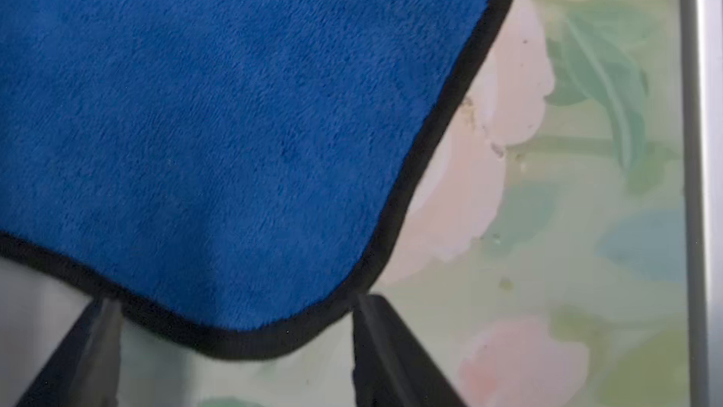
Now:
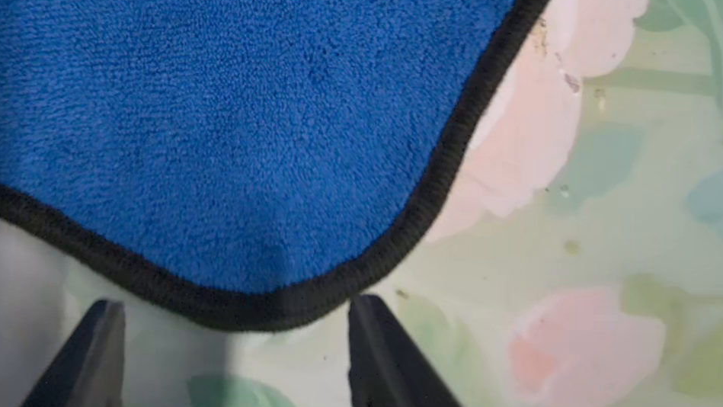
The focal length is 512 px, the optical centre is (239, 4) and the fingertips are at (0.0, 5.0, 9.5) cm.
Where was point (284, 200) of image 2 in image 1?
[266, 254]
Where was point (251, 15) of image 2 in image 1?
[234, 110]
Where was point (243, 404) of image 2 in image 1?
out of view
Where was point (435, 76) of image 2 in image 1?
[380, 154]
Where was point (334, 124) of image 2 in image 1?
[303, 193]
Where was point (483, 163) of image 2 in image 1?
[427, 219]
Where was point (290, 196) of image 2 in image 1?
[271, 250]
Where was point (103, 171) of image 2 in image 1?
[125, 236]
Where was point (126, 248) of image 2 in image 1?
[144, 296]
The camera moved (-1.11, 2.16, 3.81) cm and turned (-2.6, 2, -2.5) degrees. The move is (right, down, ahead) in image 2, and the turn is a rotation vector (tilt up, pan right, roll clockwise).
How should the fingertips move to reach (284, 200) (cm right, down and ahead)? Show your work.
In image 1: (266, 254)
Lens distortion: small
Without the rotation = (266, 254) rotated by (2.6, -2, 2.5) degrees = (238, 226)
Shift in x = 238 - 284 = -46 px
Pixels from centre = 238 - 239 = -1 px
Depth = (focal length · move right - pixels from centre · move ahead) / shift = (512 · (-1.11) - (-1) · 3.81) / (-46) = (-568.32 - (-3.81)) / (-46) = -564.51 / (-46) = 12.3 cm
Right of the camera ≈ 1.1 cm
Down from the camera ≈ 4.4 cm
Offset = (right, down, depth) - fingertips = (1.1, 4.4, 12.3) - (0.0, 5.0, 9.5) = (1.1, -0.6, 2.8) cm
If I closed now, would that point be between the fingertips? no
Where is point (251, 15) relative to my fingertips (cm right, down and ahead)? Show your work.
In image 1: (234, 110)
Lens distortion: small, but non-square pixels can throw off triangulation
Estimated depth ≈ 13.2 cm
Right of the camera = (x - centre x) · depth / focal length = (251 - 239) · 13.2 / 512 = 0.3 cm
Down from the camera = (y - centre y) · depth / focal length = (15 - 4) · 13.2 / 512 = 0.3 cm
Offset = (right, down, depth) - fingertips = (0.3, 0.3, 13.2) - (0.0, 5.0, 9.5) = (0.3, -4.7, 3.7) cm
If I closed now, would that point be between the fingertips? no
